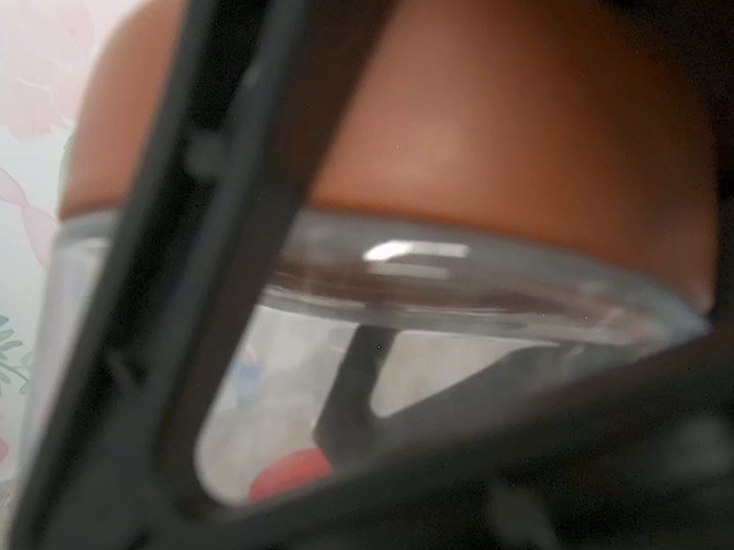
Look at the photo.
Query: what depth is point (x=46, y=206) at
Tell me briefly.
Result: The distance from the camera to point (x=46, y=206) is 45.9cm.
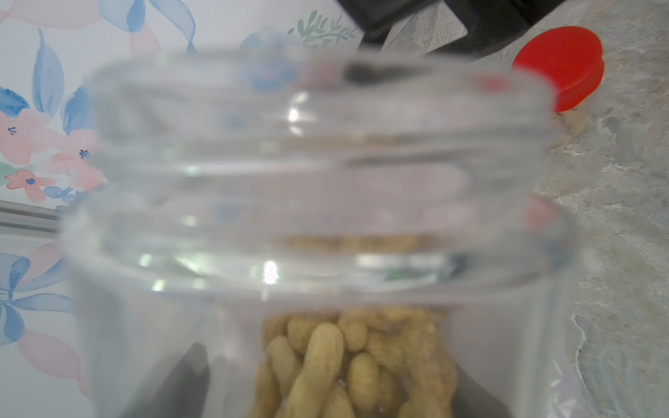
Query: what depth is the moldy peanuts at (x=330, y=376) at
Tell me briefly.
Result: The distance from the camera to the moldy peanuts at (x=330, y=376) is 7.6cm.
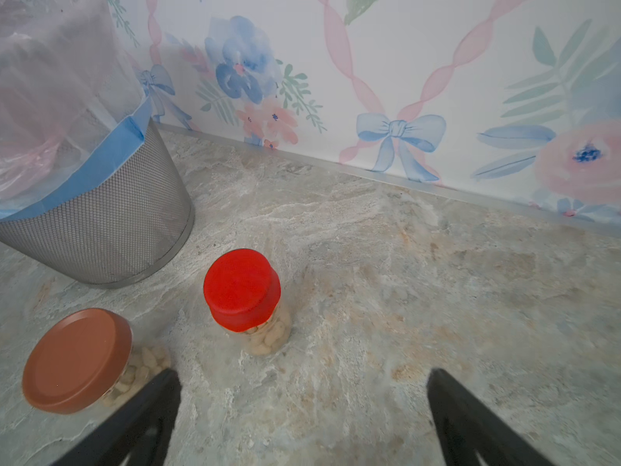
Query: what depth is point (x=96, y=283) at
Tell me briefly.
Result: The distance from the camera to point (x=96, y=283) is 39.0cm.
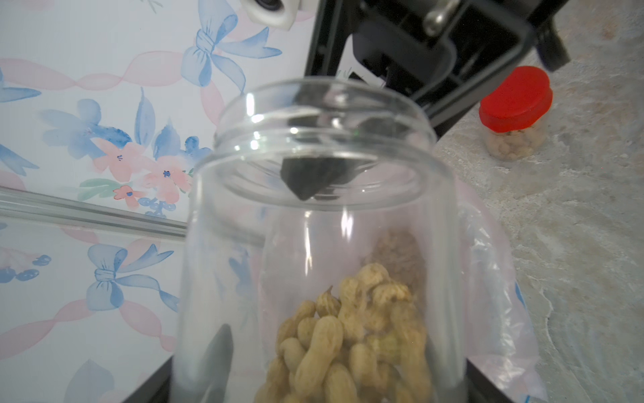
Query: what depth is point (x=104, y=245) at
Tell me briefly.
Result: The distance from the camera to point (x=104, y=245) is 45.8cm.
